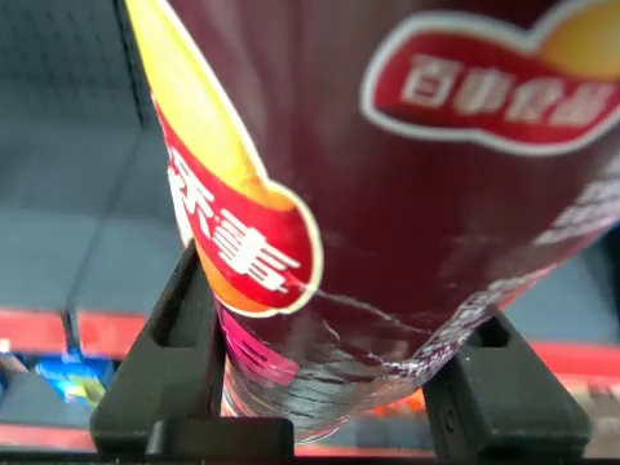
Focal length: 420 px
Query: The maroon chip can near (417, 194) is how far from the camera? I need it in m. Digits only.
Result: 0.048
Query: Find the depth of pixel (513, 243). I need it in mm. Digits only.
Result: 54
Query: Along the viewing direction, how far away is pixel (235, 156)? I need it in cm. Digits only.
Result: 5.0
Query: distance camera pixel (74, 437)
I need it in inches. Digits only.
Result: 26.9
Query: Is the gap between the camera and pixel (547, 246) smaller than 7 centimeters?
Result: yes
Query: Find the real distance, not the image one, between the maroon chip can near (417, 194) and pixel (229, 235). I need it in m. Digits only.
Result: 0.028
